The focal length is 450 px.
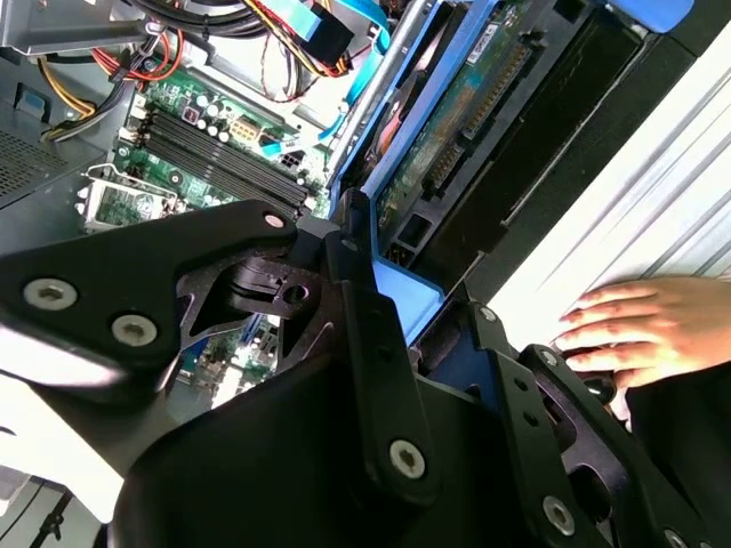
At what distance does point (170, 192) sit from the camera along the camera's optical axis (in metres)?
0.369

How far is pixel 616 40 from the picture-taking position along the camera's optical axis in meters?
0.113

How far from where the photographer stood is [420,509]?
0.060m

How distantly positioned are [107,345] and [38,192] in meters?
0.300

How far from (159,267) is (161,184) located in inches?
12.92

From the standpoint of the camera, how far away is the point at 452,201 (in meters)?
0.134

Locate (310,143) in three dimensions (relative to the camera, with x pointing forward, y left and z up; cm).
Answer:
(30.0, 3.6, 8.5)

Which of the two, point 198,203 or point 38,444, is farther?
point 198,203

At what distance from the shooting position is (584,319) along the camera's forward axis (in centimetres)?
42.7

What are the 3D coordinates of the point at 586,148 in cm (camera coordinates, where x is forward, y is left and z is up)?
(19.2, -9.5, 5.3)

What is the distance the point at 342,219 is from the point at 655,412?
560 millimetres

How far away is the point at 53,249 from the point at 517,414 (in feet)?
0.282

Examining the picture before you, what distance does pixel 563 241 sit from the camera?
406 mm

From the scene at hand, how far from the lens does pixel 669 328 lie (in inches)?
15.29

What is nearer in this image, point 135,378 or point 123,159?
point 135,378

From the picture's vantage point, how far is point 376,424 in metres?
0.067
